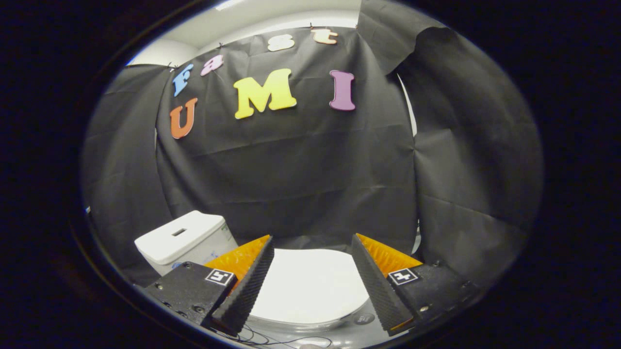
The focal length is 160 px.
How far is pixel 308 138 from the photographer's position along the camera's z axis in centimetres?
86.4

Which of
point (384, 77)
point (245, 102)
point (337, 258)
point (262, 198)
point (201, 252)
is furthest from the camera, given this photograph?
point (262, 198)

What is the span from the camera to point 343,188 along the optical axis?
968mm

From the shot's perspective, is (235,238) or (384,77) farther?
(235,238)

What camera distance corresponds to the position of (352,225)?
1.01 metres

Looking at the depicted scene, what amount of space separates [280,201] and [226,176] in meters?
0.42

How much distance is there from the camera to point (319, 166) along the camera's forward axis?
0.92m

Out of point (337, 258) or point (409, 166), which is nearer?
point (337, 258)

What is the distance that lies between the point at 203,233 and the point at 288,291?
0.33 m

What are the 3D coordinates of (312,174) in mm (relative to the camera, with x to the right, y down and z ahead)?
(-14, -13, 931)

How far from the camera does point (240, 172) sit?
90.9 cm

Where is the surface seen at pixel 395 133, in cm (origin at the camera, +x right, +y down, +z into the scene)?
(45.1, -28.0, 76.0)

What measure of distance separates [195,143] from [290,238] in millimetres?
1063

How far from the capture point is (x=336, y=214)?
102.1 cm

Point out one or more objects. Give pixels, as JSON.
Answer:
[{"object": "toilet lid", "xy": [310, 286]}, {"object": "white tank", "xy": [182, 237]}]

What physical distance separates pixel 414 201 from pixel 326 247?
2.403ft

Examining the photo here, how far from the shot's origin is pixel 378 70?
0.64 m

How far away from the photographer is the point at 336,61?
700 millimetres
